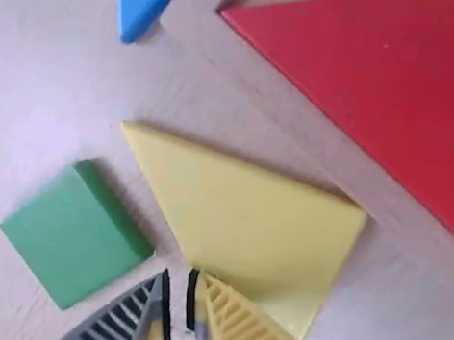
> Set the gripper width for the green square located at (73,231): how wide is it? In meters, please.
about 0.036 meters
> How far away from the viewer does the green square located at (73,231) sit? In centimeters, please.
about 12.9 centimeters
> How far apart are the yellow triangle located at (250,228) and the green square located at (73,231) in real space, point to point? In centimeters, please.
about 5.2 centimeters
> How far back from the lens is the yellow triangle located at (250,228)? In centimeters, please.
about 12.2 centimeters
